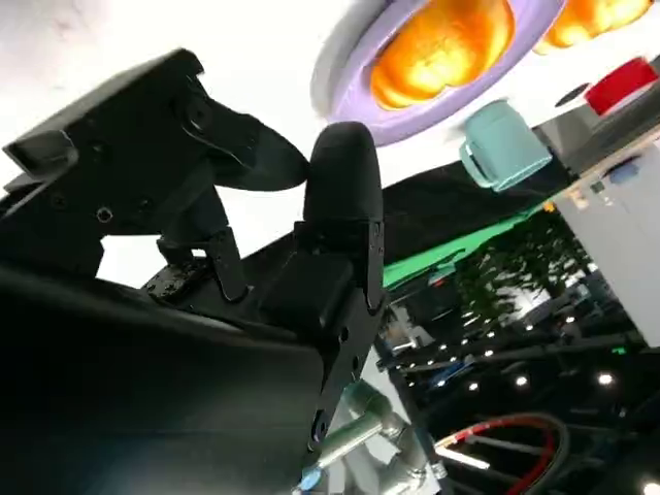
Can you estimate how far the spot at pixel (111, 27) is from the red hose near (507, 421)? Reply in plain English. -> Roughly 200.6 inches.
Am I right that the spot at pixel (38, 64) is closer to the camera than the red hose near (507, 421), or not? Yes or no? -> yes
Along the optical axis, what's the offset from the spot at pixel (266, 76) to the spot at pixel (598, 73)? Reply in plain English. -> The spot at pixel (598, 73) is 14.6 inches farther back.
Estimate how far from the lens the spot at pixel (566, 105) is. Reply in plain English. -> Close to 28.0 inches.
